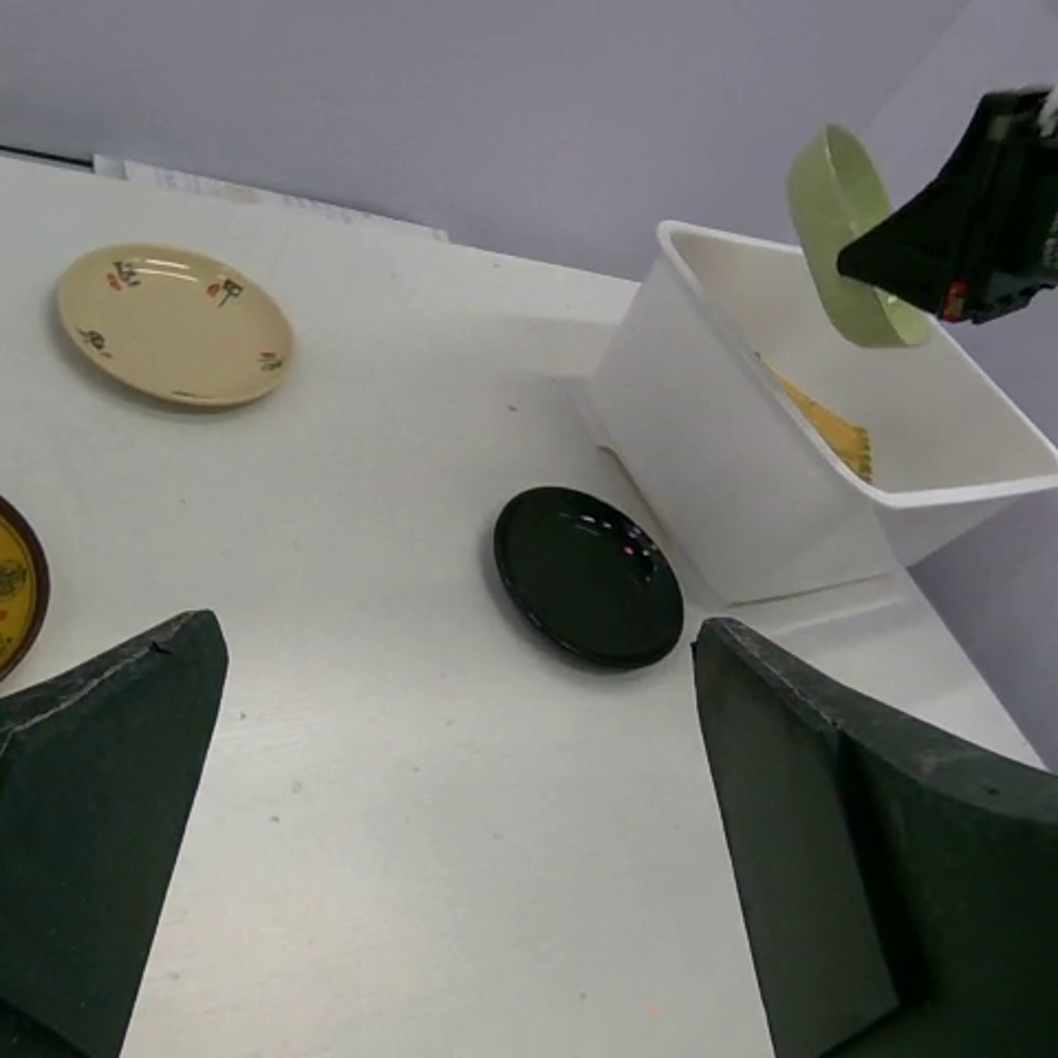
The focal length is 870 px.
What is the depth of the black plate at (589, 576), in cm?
58.7
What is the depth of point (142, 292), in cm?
58.1
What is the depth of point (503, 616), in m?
0.555
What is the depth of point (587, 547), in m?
0.619
